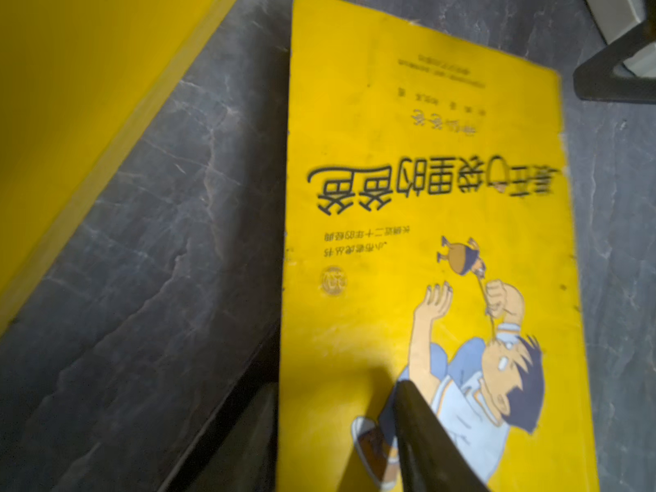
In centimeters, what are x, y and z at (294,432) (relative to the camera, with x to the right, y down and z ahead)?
(-1.0, 5.2, 8.4)

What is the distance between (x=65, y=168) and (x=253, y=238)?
2.52 inches

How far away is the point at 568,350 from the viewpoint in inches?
4.85

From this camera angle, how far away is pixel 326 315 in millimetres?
92

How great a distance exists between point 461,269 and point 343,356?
5.8 cm

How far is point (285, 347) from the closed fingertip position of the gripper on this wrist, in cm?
2.6

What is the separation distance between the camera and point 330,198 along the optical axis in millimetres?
98

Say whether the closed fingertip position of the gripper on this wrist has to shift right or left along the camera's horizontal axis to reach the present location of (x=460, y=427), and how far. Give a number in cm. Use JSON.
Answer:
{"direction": "right", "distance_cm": 4.8}

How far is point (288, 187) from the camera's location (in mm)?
94

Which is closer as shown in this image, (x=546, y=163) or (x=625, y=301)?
(x=546, y=163)

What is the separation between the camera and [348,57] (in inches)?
4.19

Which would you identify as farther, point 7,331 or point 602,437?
point 602,437

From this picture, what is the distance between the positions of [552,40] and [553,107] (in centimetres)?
8.4

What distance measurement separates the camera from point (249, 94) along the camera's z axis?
121 millimetres

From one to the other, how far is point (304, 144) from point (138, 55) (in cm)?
6.8

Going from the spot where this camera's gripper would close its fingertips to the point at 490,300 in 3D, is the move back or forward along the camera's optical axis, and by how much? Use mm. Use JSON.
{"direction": "forward", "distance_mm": 19}

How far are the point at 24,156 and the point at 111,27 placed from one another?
51mm

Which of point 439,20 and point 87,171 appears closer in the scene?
point 87,171

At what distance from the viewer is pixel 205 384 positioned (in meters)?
0.108

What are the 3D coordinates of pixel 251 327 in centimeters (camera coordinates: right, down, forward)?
(-3.1, 3.1, 11.4)

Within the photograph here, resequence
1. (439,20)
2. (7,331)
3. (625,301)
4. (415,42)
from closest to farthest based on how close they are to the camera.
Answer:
1. (7,331)
2. (415,42)
3. (439,20)
4. (625,301)

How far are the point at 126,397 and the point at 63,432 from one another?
19 millimetres

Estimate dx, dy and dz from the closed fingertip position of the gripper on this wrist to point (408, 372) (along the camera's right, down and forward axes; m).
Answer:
(0.028, -0.008, 0.004)

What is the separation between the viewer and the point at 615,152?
0.627 ft

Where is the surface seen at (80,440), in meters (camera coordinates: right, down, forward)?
(-0.084, 0.062, 0.096)

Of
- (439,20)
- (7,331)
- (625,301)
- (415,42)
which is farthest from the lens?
(625,301)

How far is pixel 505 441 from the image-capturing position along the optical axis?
0.352ft
